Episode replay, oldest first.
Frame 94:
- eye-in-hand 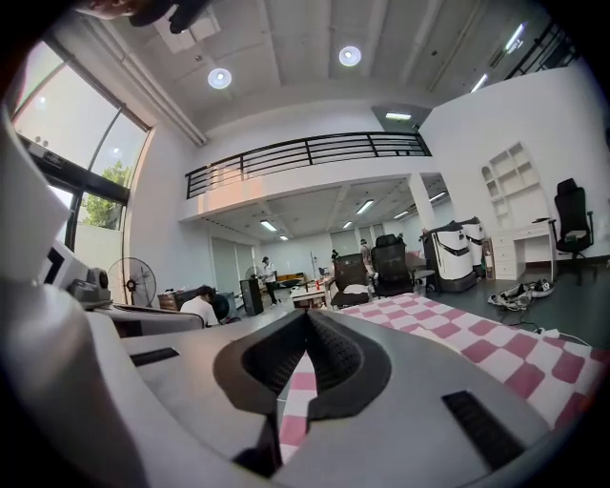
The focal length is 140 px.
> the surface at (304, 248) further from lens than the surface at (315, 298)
yes
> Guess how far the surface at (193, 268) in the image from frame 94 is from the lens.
2.94 m
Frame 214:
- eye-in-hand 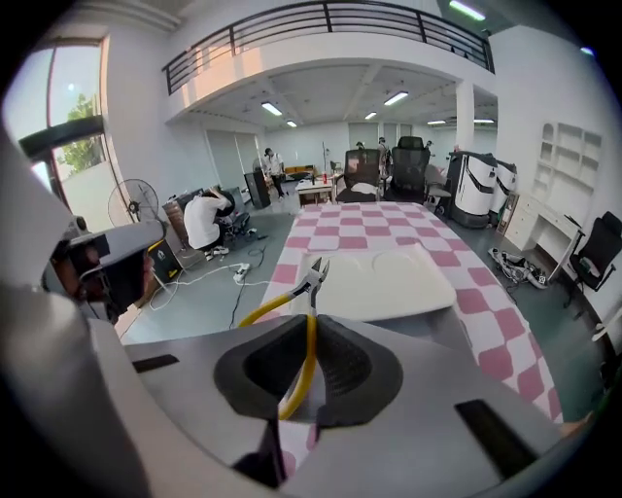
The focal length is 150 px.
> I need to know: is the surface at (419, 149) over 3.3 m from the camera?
no
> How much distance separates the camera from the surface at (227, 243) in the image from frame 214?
2.08 m
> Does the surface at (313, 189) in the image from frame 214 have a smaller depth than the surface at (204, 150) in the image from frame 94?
yes
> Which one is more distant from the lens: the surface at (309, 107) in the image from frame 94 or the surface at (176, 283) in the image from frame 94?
the surface at (309, 107) in the image from frame 94
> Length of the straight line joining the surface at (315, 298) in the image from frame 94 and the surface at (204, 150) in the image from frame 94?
4.64 m
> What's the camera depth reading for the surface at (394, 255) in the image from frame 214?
0.26 m
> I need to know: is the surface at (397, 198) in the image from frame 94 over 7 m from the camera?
no
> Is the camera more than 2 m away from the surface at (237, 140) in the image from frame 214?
yes
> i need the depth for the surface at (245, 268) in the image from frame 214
1.47 m
